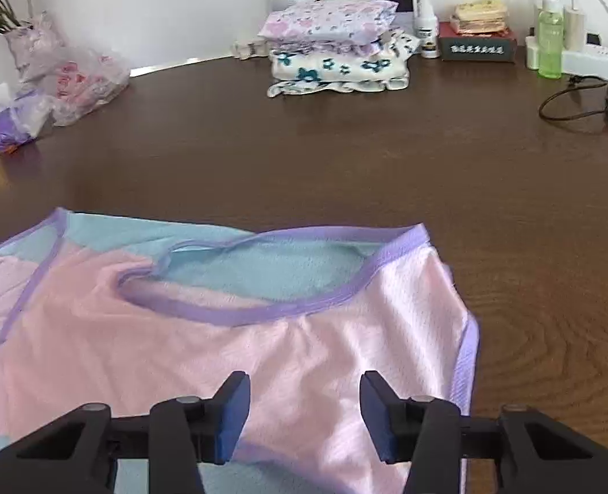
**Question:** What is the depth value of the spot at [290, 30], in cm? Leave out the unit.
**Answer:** 46.6

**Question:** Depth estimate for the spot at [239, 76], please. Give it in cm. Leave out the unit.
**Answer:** 62.7

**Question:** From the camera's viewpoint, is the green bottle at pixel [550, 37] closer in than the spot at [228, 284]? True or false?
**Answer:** False.

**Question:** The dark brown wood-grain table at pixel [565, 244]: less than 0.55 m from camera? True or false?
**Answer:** True.

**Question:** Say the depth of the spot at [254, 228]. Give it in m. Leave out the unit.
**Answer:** 0.329

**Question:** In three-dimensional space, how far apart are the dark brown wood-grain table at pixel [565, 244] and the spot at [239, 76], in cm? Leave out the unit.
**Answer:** 53.5

